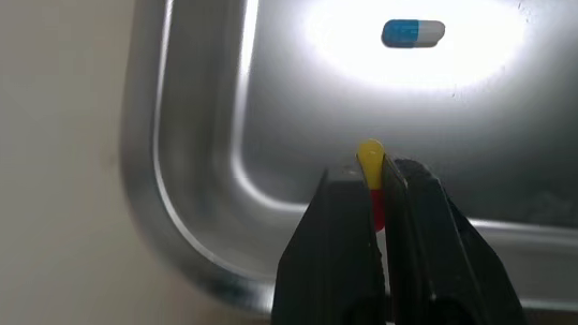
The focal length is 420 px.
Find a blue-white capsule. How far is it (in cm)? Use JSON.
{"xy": [401, 32], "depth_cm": 14.4}
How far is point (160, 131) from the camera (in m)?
0.127
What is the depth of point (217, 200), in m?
0.132
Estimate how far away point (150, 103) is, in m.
0.126
